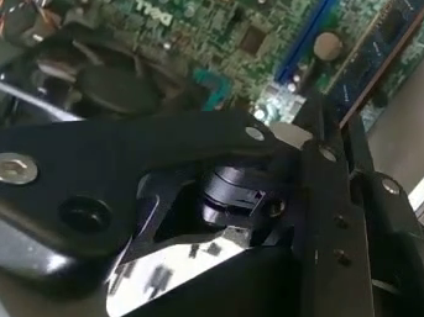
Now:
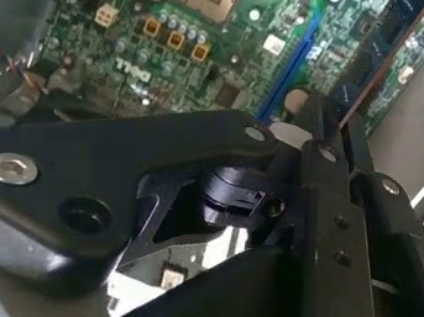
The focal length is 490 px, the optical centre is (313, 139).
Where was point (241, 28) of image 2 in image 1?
out of view
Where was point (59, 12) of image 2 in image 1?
out of view
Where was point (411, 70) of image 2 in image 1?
out of view
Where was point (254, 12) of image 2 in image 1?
out of view
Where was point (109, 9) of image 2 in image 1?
out of view
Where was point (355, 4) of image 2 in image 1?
out of view
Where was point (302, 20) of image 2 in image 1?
out of view
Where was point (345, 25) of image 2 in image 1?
out of view
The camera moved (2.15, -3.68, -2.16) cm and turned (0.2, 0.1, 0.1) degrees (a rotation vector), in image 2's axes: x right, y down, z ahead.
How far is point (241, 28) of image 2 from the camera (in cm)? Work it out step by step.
Match in image 1: out of view, so can't triangulate
Depth ≈ 34.9 cm
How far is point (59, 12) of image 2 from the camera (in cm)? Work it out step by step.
Match in image 1: out of view, so can't triangulate
Depth ≈ 34.1 cm
